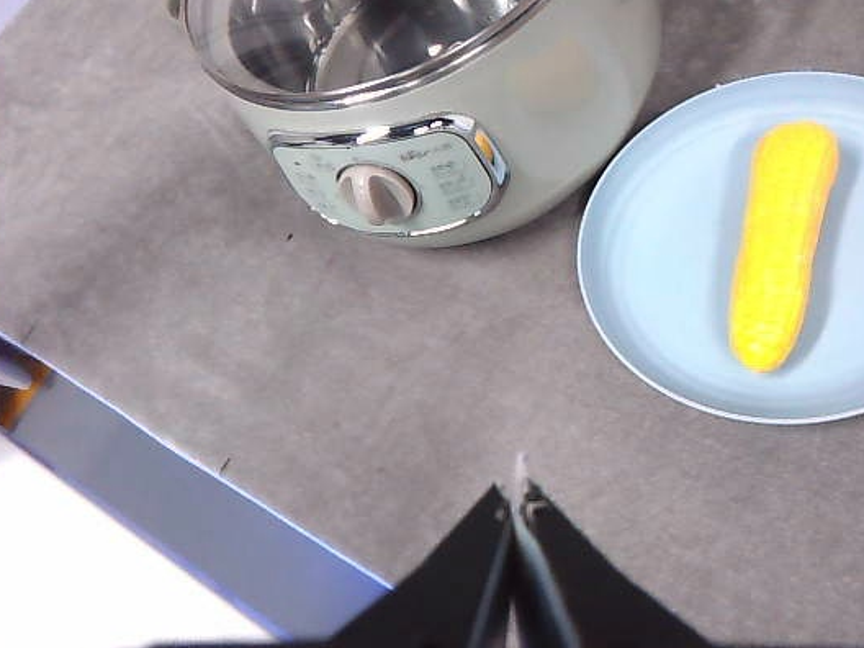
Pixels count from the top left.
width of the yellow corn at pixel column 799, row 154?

32 millimetres

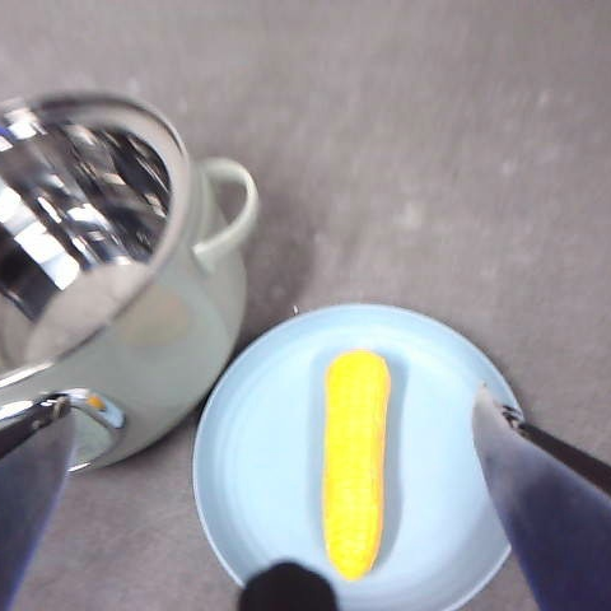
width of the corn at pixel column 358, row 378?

32 millimetres

